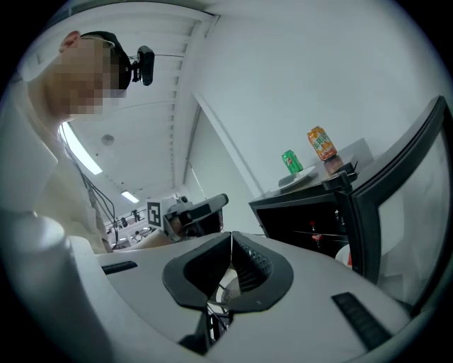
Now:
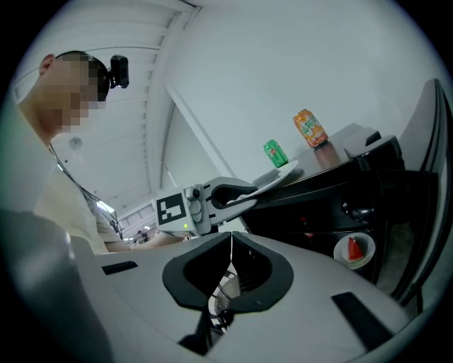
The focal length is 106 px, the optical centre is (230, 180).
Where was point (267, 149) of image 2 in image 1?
[284, 158]
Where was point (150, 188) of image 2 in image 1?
[174, 183]
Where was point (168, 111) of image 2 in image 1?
[194, 115]
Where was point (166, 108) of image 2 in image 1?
[193, 112]
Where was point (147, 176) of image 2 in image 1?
[172, 173]
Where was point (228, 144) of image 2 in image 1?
[251, 149]
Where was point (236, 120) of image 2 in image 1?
[258, 129]
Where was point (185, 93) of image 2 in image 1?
[211, 100]
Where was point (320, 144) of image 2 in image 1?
[329, 158]
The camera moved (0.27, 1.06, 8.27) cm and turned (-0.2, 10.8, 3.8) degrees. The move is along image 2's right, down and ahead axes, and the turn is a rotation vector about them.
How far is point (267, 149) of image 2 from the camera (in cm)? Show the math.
In image 1: (284, 158)
Lens distortion: small
With the camera's turn undone = (284, 158) rotated by (0.2, -10.8, -3.8) degrees = (259, 157)
Disparity in x = 259 − 267 = -8 px, too small to triangulate
Estimated depth ≈ 41.5 cm
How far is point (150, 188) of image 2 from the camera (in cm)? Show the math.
In image 1: (174, 183)
Lens distortion: too large to triangulate
Estimated depth ≈ 335.8 cm
